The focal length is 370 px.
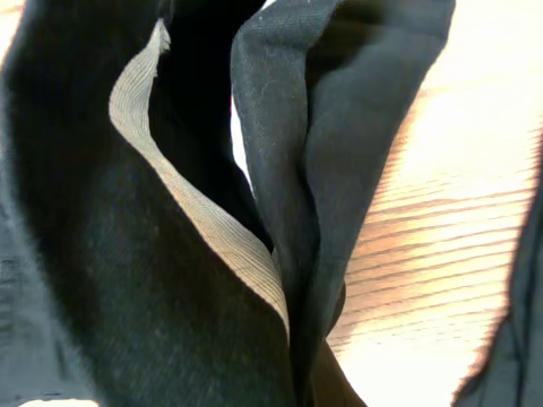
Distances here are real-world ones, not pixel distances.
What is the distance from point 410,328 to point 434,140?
0.148 meters

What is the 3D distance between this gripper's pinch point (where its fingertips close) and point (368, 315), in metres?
0.220

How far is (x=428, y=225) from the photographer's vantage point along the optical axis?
0.280 meters

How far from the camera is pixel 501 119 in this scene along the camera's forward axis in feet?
0.872

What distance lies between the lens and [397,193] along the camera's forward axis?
0.285 m

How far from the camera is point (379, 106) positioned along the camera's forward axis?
0.889 ft

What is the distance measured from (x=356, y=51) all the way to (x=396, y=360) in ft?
0.802

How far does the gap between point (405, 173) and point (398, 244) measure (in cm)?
5.6

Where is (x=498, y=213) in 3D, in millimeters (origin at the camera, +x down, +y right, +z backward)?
(7, 170, -269)

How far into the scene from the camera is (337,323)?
29.9 cm

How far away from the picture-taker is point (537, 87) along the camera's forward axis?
0.852ft

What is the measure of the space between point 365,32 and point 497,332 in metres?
0.251

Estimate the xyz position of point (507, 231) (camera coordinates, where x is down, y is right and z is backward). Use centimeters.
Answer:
(2.1, 17.6, -26.8)

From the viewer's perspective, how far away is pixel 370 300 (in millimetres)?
292

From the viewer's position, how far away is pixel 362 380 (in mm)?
296

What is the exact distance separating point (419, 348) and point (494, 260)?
0.293 feet

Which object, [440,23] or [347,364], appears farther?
[347,364]

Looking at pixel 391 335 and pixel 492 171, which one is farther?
pixel 391 335

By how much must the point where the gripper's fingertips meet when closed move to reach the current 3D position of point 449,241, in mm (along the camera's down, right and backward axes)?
(-5, 135, -182)

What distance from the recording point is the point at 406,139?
281 millimetres

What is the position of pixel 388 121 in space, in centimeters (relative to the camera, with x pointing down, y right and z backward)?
(-6.1, 8.8, -27.2)

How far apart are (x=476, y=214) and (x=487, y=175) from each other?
0.097 feet

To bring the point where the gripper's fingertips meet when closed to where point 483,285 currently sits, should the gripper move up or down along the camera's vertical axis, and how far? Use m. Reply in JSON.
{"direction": "down", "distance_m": 0.028}
